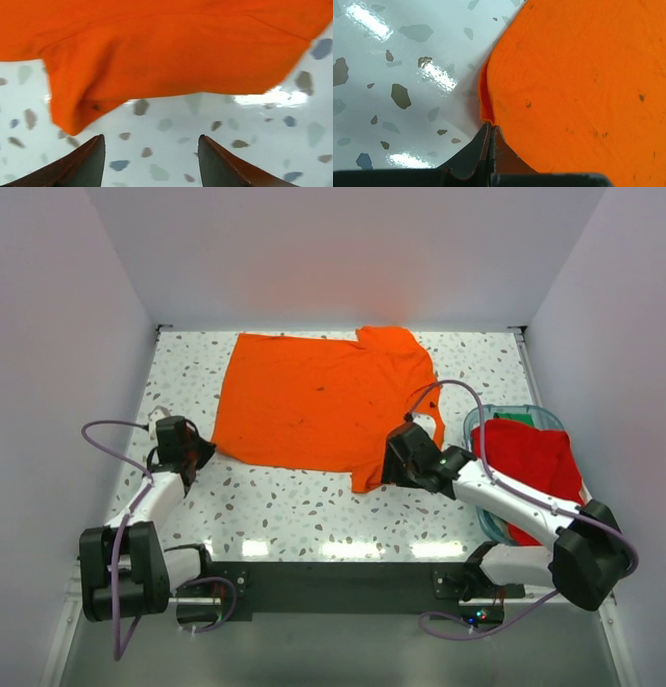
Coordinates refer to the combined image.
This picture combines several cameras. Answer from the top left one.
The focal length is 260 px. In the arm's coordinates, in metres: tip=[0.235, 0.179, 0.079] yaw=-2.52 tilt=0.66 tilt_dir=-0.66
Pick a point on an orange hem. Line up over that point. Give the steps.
Orange hem: pixel (154, 16)
Spot straight below the gripper: (170, 112)
Offset right in the image ≈ -0.011 m
Offset up in the image ≈ 0.076 m
Image right, in the arm's axes = (cos(yaw), sin(yaw)) = (cos(-2.52), sin(-2.52)) = (-0.813, -0.582)
Image up, in the arm's axes = (-sin(yaw), cos(yaw)) = (0.582, -0.813)
Move = offset right × image right + offset up × image up = -0.011 × (-0.813, -0.582) + 0.076 × (0.582, -0.813) = (0.053, -0.055) m
New position = tip + move = (0.235, 0.179) + (0.053, -0.055) = (0.288, 0.124) m
Distance to move = √(0.053² + (-0.055)²) = 0.076 m
Lined up before the move (within 0.02 m)? 0.076 ≥ 0.02, so no
